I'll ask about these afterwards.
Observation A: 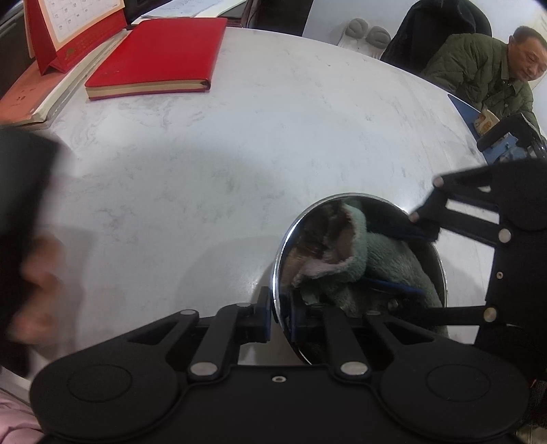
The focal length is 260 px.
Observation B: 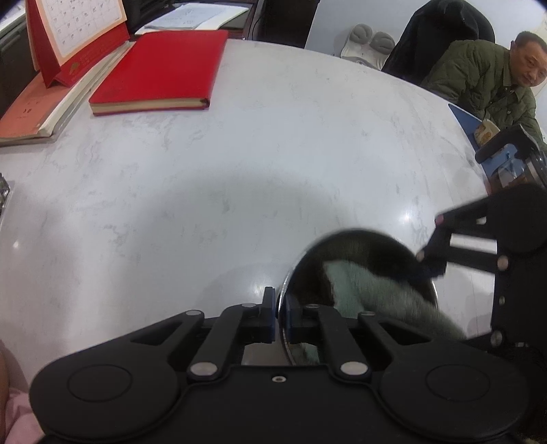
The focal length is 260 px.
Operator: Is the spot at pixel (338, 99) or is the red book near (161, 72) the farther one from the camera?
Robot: The spot at pixel (338, 99)
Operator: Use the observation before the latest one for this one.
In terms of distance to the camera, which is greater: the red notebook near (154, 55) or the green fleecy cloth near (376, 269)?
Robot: The red notebook
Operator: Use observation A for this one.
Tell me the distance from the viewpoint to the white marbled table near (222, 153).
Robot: Approx. 23.2 cm
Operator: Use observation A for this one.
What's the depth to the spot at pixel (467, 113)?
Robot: Approx. 43.2 cm
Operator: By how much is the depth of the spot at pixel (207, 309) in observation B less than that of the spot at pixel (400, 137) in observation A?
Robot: 11.2 cm
